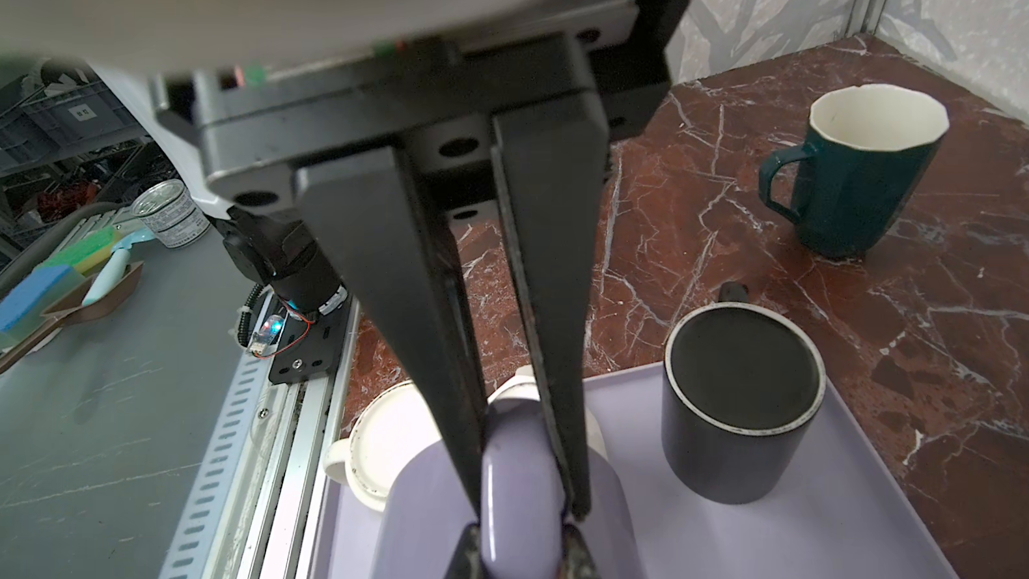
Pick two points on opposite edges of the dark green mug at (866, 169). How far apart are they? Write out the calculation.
Actual span: about 9.1 cm
Edge pixels: (808, 121), (905, 202)
Apparent span = sqrt((905 - 808)^2 + (202 - 121)^2) = 126 px
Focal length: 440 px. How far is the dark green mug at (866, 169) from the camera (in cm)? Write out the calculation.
Depth = focal length * actual span / apparent span = 440 * 9.1 / 126 = 31.8 cm
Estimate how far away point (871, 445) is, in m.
0.28
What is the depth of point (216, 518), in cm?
35.8
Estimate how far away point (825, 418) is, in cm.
30.4
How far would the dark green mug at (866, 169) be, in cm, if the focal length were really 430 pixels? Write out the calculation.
Depth = focal length * actual span / apparent span = 430 * 9.1 / 126 = 31.1 cm
